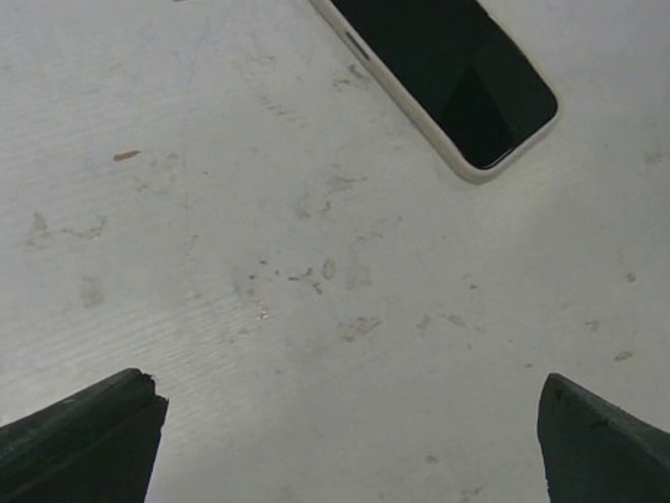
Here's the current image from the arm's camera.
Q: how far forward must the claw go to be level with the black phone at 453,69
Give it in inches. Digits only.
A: 9.1
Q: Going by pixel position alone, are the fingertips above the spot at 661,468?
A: yes
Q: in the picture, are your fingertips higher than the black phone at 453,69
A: no
